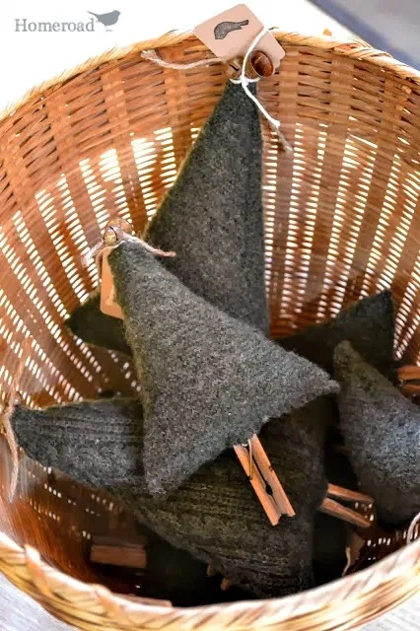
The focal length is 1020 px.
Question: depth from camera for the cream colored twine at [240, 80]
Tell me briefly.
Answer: 580 mm, roughly.

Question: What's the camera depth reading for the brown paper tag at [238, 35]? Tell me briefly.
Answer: Somewhere near 568 mm.

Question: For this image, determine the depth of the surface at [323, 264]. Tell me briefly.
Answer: Roughly 686 mm.

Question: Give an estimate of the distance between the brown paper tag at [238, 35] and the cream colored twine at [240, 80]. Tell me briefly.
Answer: Approximately 26 mm.

